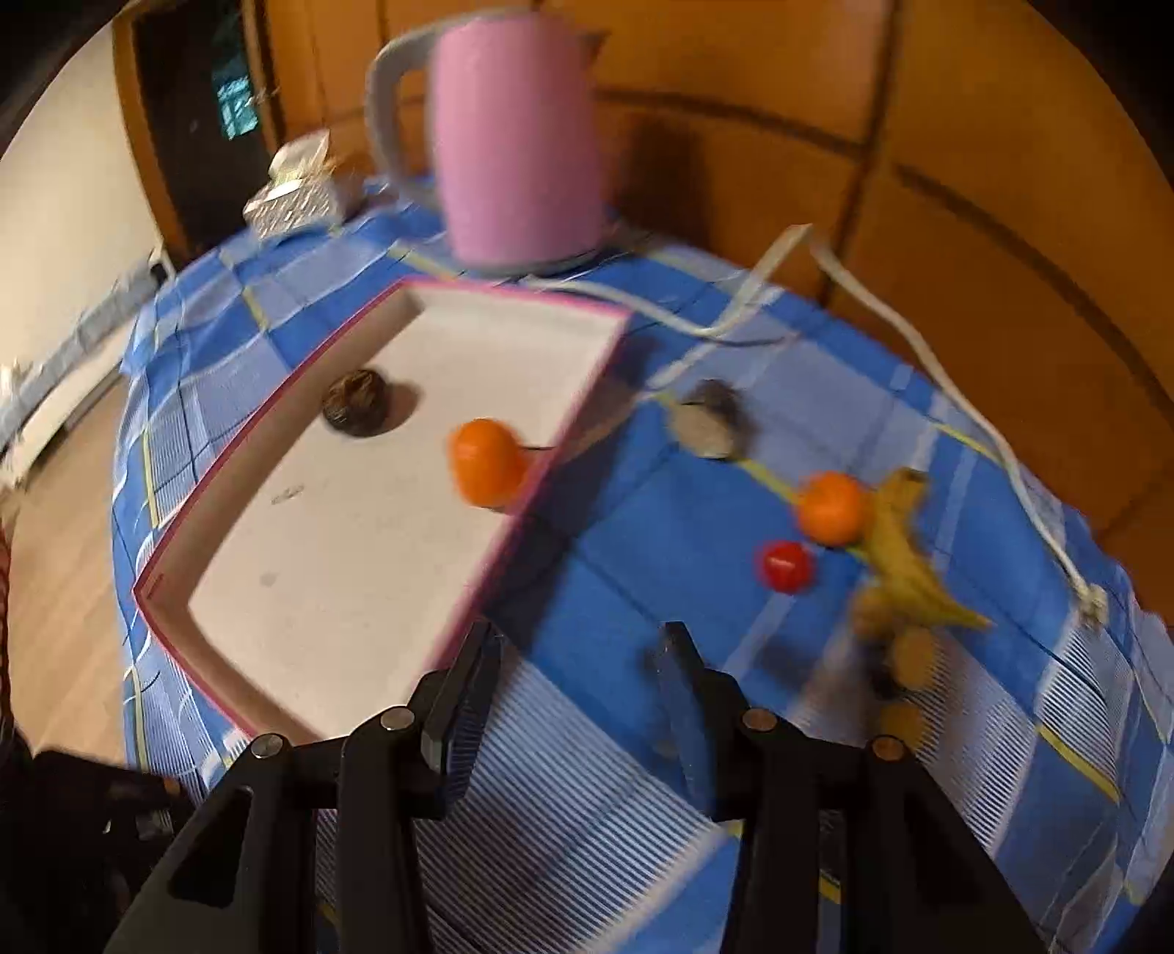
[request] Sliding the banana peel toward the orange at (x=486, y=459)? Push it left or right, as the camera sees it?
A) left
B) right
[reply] A)
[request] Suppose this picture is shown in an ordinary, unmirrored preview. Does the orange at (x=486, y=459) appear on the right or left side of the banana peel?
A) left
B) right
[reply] A)
